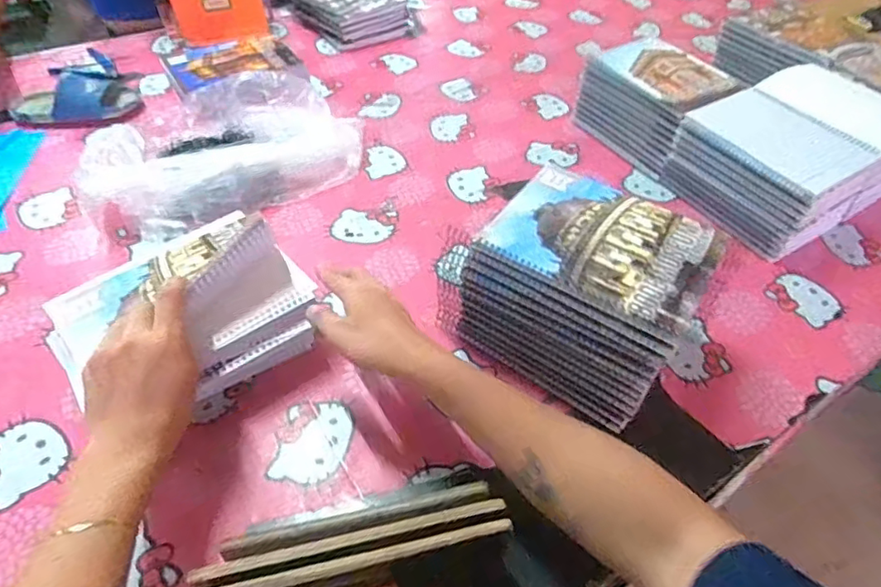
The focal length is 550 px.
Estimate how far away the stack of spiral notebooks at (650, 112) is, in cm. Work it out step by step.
Edges: (574, 120), (743, 86)
Real size ≈ 26.8 cm
Size in the image = √((743 - 574)² + (120 - 86)²) = 172 px
Distance = focal length · real size / size in the image = 550 · 26.8 / 172 = 85.7 cm
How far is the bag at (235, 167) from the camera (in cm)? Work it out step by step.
Edges: (84, 209), (353, 120)
Real size ≈ 39.2 cm
Size in the image = √((353 - 84)² + (209 - 120)²) = 283 px
Distance = focal length · real size / size in the image = 550 · 39.2 / 283 = 76.2 cm
